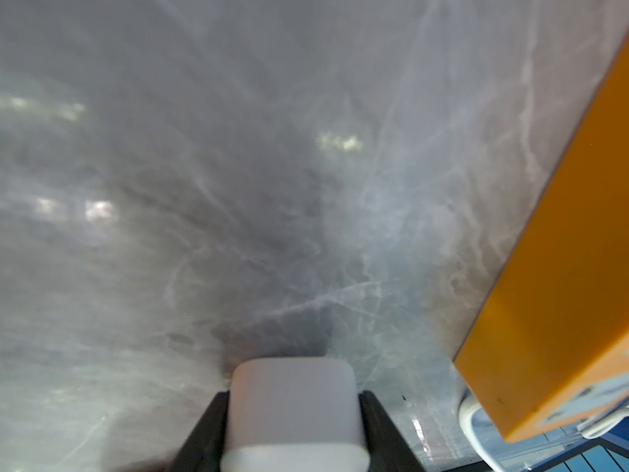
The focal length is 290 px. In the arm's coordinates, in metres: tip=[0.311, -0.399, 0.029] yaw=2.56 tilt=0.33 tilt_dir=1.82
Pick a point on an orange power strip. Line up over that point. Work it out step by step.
Orange power strip: at (587, 256)
Going straight down, the gripper lands at: (296, 406)
Error right in the picture ≈ 0.068 m
Error up in the picture ≈ 0.054 m
Picture right, in the arm's axes = (cos(yaw), sin(yaw)) = (cos(2.56), sin(2.56)) = (-0.836, 0.549)
Picture up, in the arm's axes = (-sin(yaw), cos(yaw)) = (-0.549, -0.836)
Move = error right × picture right + error up × picture up = 0.068 × (-0.836, 0.549) + 0.054 × (-0.549, -0.836) = (-0.086, -0.008) m
New position = tip + move = (0.311, -0.399) + (-0.086, -0.008) = (0.225, -0.407) m
Length of the move = √((-0.086)² + (-0.008)²) = 0.086 m
Already lined up (within 0.02 m)? 0.086 ≥ 0.02, so no
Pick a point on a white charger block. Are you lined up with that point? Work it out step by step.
White charger block: at (293, 392)
Going straight down, the gripper lands at: (296, 406)
Error right in the picture ≈ -0.002 m
Error up in the picture ≈ 0.017 m
Picture right, in the arm's axes = (cos(yaw), sin(yaw)) = (cos(2.56), sin(2.56)) = (-0.836, 0.549)
Picture up, in the arm's axes = (-sin(yaw), cos(yaw)) = (-0.549, -0.836)
Move = error right × picture right + error up × picture up = -0.002 × (-0.836, 0.549) + 0.017 × (-0.549, -0.836) = (-0.008, -0.015) m
New position = tip + move = (0.311, -0.399) + (-0.008, -0.015) = (0.303, -0.414) m
Length of the move = √((-0.008)² + (-0.015)²) = 0.017 m
Lined up (within 0.02 m)? 0.017 < 0.02, so yes
